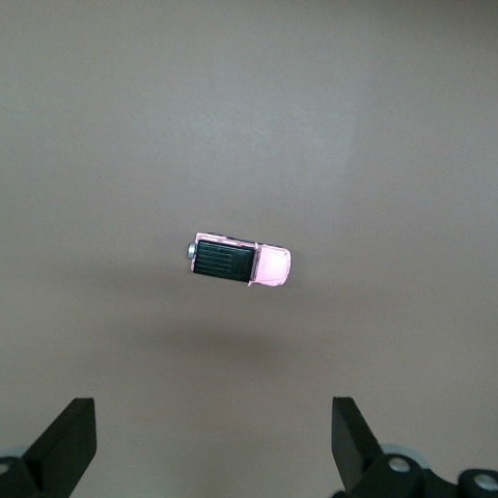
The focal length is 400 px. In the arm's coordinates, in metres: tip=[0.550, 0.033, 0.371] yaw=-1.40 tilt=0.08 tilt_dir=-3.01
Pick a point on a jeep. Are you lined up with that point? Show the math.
Jeep: pixel (242, 263)
Spot straight below the gripper: (232, 258)
Gap right in the image ≈ 0.012 m
Gap up in the image ≈ -0.005 m
Image right, in the arm's axes = (cos(yaw), sin(yaw)) = (cos(-1.40), sin(-1.40)) = (0.170, -0.985)
Image up, in the arm's axes = (-sin(yaw), cos(yaw)) = (0.985, 0.170)
Move = gap right * image right + gap up * image up = 0.012 * (0.170, -0.985) + (-0.005) * (0.985, 0.170) = (-0.003, -0.013) m
Target = tip + move = (0.550, 0.033) + (-0.003, -0.013) = (0.547, 0.020) m
Distance to move = sqrt((-0.003)^2 + (-0.013)^2) = 0.013 m
Lined up (within 0.02 m)? 0.013 < 0.02, so yes
